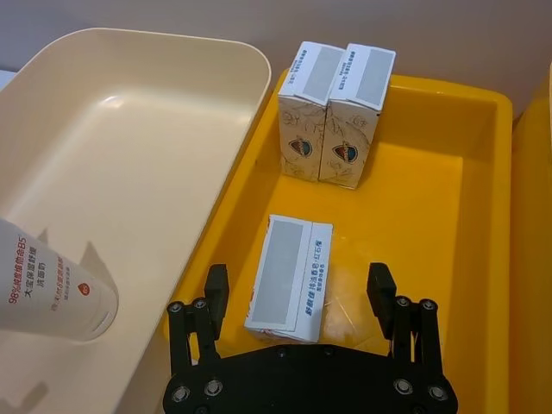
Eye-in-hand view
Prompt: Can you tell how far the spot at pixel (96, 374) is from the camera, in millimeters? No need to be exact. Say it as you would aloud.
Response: Two hundred fifty-one millimetres.

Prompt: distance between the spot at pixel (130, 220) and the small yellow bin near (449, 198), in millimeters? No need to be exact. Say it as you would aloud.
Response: Two hundred eighty-eight millimetres.

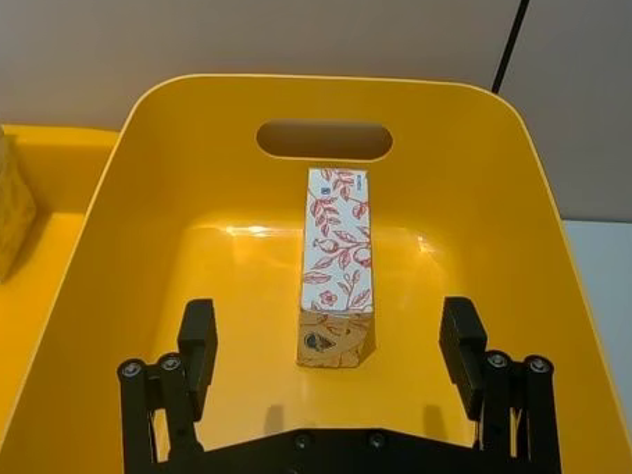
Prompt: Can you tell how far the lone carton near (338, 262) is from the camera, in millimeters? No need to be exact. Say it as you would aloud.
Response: Two hundred eighty-five millimetres.

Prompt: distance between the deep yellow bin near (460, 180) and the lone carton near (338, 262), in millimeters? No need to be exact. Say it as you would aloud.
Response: One hundred two millimetres.

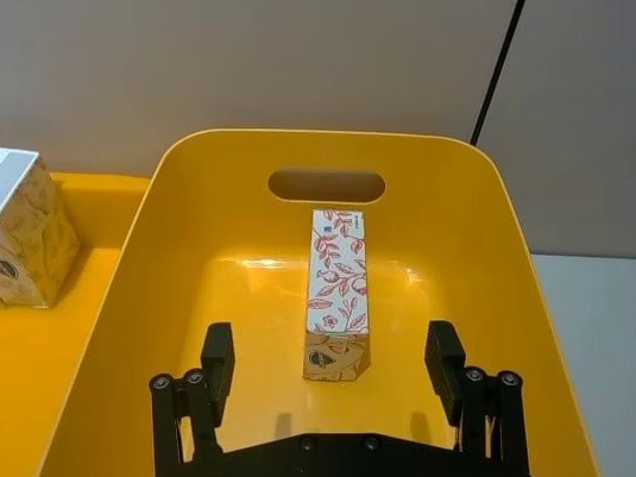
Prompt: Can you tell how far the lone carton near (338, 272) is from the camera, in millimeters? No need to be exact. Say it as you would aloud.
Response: Two hundred ninety-one millimetres.

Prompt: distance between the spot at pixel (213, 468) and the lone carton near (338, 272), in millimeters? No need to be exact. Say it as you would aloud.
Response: One hundred eighty-six millimetres.

